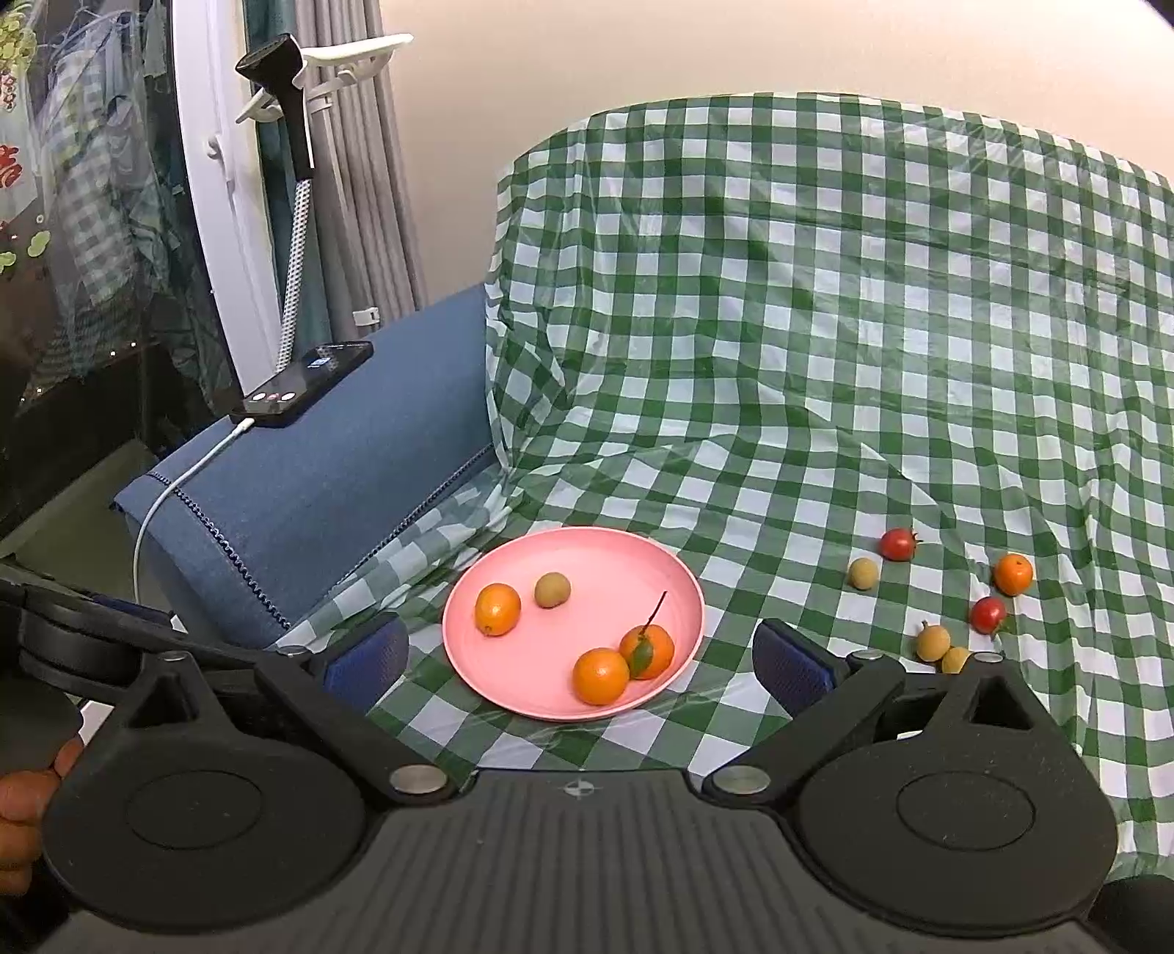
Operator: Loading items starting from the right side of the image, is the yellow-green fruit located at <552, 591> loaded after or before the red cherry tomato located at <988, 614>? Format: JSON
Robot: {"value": "after"}
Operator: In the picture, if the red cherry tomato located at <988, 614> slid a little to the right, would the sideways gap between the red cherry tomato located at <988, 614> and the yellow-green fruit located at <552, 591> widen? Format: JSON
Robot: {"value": "yes"}
